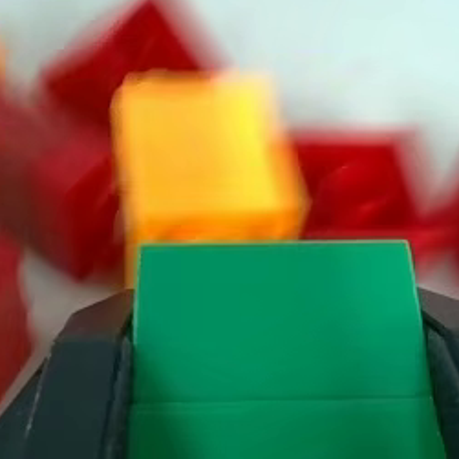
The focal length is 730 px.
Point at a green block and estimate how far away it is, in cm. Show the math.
Location: (278, 319)
Edges: (134, 324), (419, 318)
Span in pixels = √((419 - 134)² + (324 - 318)²) = 285 px
True span ≈ 3.2 cm
Depth = focal length × true span / span in pixels = 730 × 3.2 / 285 = 8.2 cm
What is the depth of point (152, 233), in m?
0.142
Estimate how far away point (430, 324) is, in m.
0.083
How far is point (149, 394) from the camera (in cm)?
7.6
